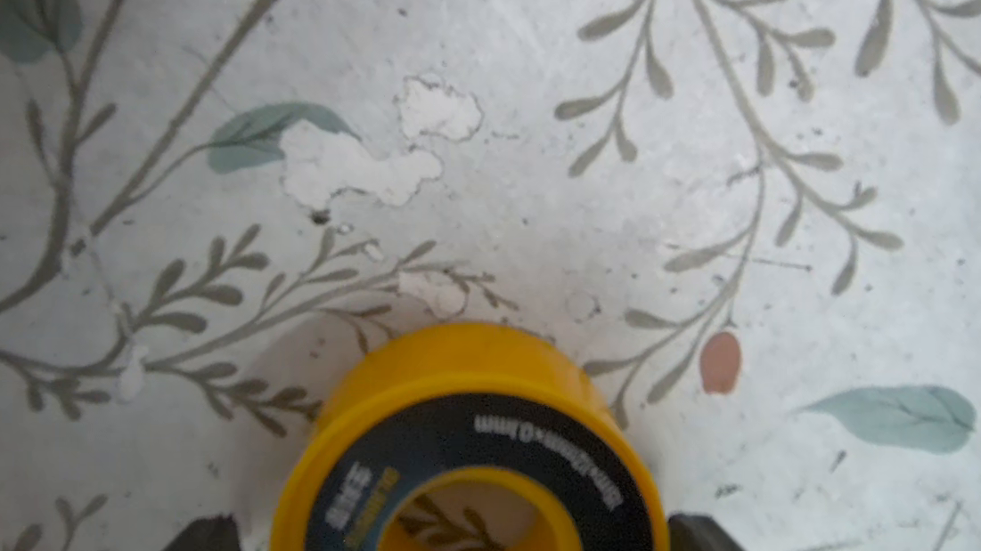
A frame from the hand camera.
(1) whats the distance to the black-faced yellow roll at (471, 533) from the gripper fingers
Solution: 7 millimetres
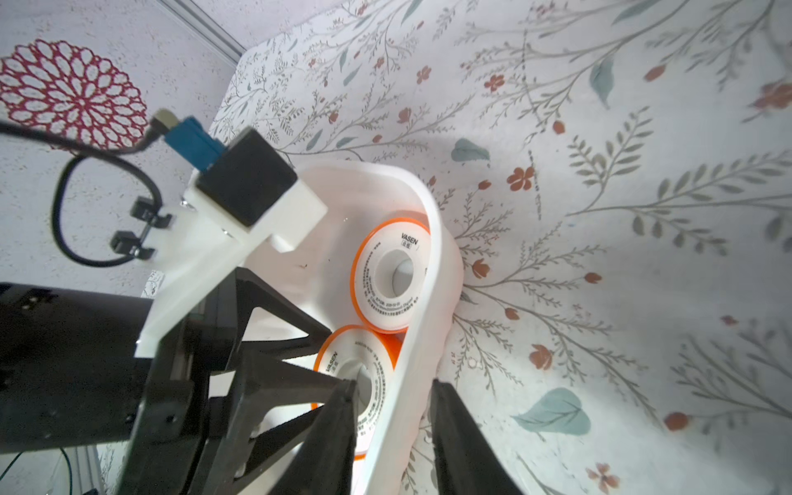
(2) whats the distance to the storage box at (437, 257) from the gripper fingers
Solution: 61 millimetres
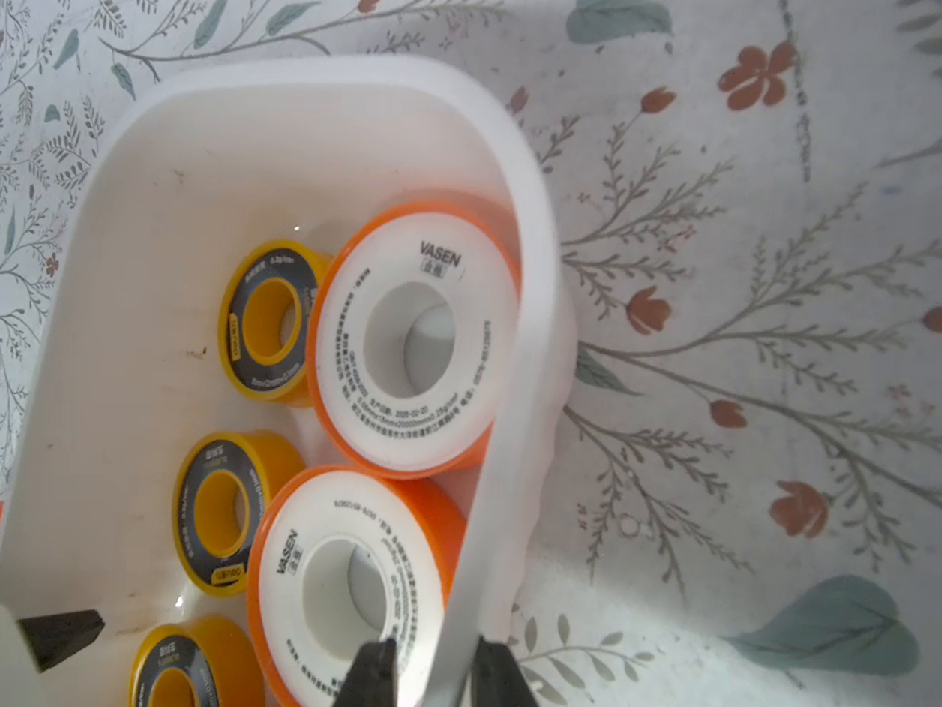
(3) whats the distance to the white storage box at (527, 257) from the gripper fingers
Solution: 74 millimetres
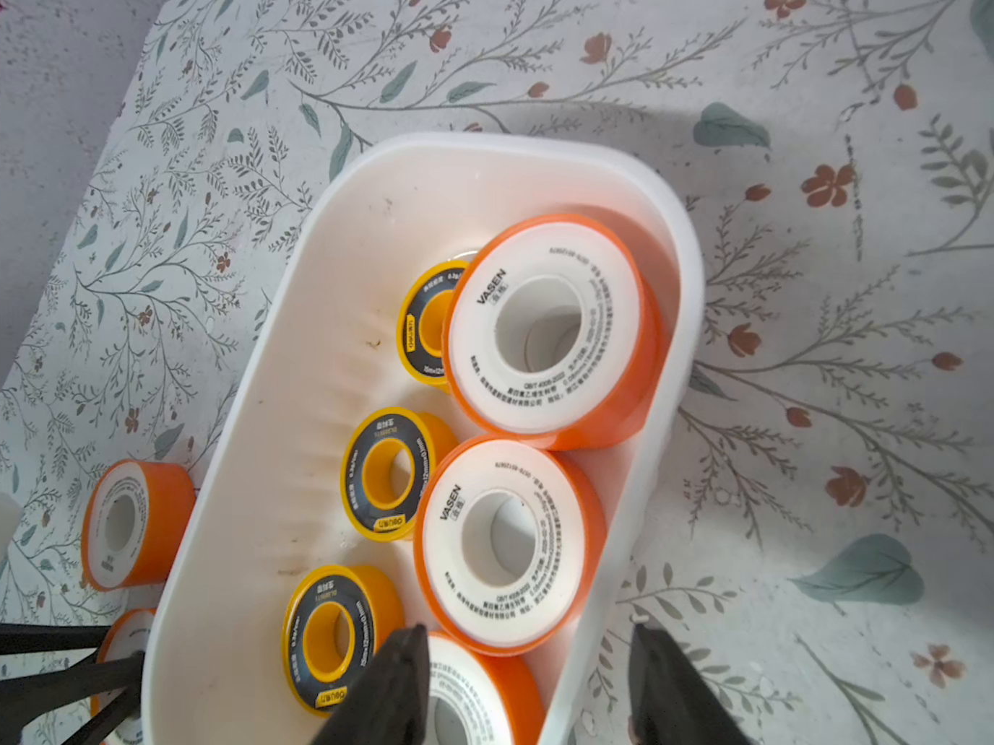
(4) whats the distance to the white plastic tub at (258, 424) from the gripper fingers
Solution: 158 millimetres
